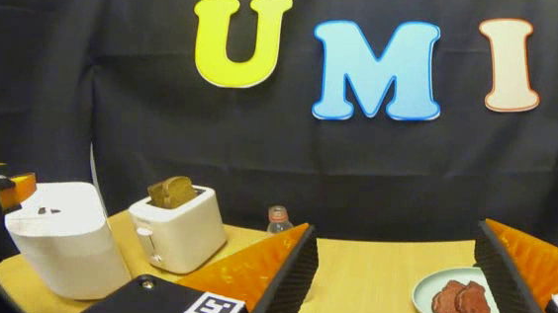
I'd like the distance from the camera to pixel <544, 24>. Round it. about 0.58 m
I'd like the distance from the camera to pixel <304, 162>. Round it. about 0.93 m
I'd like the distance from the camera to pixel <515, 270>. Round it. about 0.08 m
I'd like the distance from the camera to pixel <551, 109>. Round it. about 0.62 m
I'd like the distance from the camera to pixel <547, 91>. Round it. about 0.61 m
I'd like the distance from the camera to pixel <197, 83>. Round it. about 1.00 m
